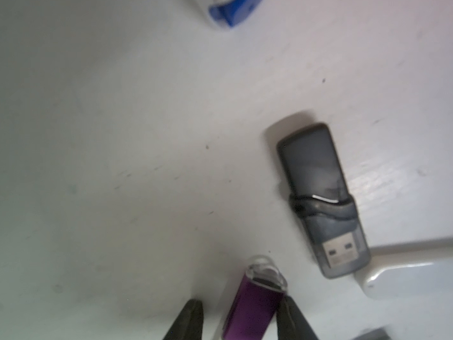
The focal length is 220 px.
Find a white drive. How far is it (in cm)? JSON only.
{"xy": [436, 272], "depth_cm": 8.3}
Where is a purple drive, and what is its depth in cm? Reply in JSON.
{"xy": [250, 315], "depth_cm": 8.7}
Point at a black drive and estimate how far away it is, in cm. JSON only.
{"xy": [319, 195], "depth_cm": 7.1}
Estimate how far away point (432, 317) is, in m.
0.095
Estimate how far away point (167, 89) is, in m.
0.067
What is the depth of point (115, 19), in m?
0.062
